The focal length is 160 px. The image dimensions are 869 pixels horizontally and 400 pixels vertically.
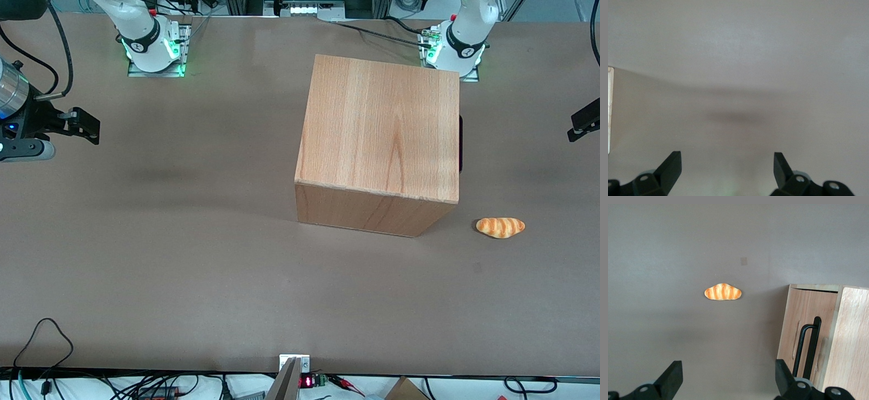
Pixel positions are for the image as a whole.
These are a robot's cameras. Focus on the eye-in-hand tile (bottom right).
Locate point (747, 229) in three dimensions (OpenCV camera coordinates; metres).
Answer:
(0.029, -0.275, 0.582)

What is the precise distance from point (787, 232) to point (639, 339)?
0.715m

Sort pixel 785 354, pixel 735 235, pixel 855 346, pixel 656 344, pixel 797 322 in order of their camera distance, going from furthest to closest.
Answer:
pixel 656 344 > pixel 735 235 > pixel 785 354 > pixel 797 322 > pixel 855 346

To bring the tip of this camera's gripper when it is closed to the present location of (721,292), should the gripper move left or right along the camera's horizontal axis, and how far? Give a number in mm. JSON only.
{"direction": "left", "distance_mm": 52}

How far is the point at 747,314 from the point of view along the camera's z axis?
2.038 ft

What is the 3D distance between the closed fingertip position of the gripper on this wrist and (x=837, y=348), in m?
0.238

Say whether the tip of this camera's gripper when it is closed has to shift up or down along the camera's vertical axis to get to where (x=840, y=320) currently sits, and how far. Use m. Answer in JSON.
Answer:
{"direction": "up", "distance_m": 0.024}

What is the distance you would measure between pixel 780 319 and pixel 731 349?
23.1 centimetres

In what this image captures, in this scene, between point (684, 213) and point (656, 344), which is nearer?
point (684, 213)

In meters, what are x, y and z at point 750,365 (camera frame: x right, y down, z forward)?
(0.042, 0.248, 0.647)

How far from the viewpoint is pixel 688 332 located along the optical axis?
2.069 feet

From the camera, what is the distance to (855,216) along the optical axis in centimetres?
57.6

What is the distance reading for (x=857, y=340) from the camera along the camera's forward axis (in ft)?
0.961

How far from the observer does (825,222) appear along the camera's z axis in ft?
1.897

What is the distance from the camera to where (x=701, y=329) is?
629 mm

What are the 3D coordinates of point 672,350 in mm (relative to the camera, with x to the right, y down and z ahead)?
(-274, 185, 640)

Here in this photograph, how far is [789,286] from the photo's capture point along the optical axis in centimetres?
60.8

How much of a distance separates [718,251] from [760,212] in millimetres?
211

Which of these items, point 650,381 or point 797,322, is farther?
point 650,381

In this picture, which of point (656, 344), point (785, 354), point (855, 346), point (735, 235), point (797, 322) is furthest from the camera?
point (656, 344)

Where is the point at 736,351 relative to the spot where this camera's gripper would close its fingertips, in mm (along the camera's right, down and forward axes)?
(-2, 138, 476)

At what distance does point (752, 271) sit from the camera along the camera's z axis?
601mm

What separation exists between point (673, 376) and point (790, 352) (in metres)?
0.446

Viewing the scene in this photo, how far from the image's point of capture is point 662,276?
60.4 cm

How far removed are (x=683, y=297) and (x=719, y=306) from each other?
14.4 centimetres

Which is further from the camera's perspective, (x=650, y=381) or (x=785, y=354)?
(x=650, y=381)

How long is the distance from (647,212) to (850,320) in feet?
2.340
